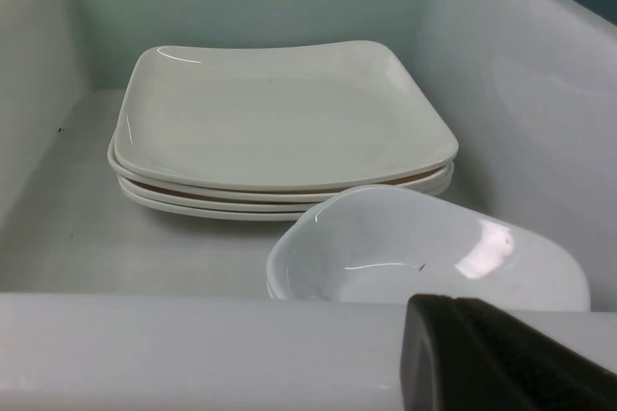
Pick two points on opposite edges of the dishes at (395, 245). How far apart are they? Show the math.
True span ≈ 13.0 cm
Edge pixels: (279, 241), (568, 252)
Span in the image = sqrt((568 - 279)^2 + (252 - 241)^2) = 289 px
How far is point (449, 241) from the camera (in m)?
0.302
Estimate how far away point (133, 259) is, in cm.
37.5
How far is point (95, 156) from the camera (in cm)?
48.6
